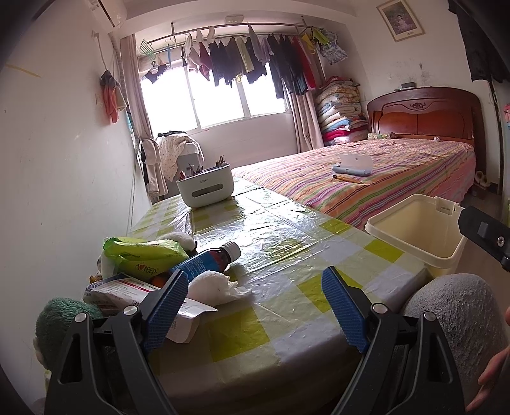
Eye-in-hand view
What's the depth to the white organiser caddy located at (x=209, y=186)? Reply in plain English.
Estimated at 0.65 metres.
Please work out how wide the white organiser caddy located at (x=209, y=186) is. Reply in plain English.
0.12 metres
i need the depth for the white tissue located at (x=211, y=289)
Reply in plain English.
Approximately 0.20 metres.
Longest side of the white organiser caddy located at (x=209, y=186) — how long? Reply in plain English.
I make the white organiser caddy located at (x=209, y=186) about 0.19 metres.
